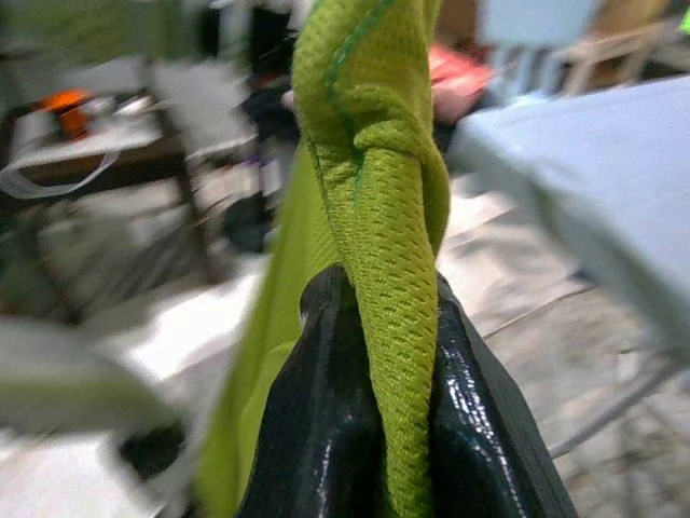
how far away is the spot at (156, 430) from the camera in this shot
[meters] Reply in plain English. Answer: The depth of the spot at (156, 430) is 0.575 m.
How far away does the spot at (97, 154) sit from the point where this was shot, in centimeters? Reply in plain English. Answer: From the lens, the spot at (97, 154) is about 92.5 cm away.
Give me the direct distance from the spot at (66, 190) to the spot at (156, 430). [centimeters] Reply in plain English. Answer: As the crow flies, the spot at (66, 190) to the spot at (156, 430) is 57.5 cm.
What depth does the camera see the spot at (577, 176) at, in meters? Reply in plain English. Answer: Relative to the camera, the spot at (577, 176) sits at a depth of 0.373 m.
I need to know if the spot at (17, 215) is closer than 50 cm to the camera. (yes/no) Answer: No.
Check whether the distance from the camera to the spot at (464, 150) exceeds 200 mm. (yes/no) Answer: Yes.
